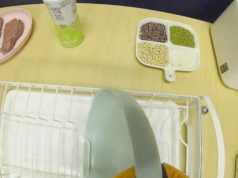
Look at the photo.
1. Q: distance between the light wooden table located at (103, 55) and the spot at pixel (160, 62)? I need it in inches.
5.4 in
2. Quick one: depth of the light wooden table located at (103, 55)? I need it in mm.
422 mm
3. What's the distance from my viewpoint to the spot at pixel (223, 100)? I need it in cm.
39.5 cm
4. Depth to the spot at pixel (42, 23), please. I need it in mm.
459 mm
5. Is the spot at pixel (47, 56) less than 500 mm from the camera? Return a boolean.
true
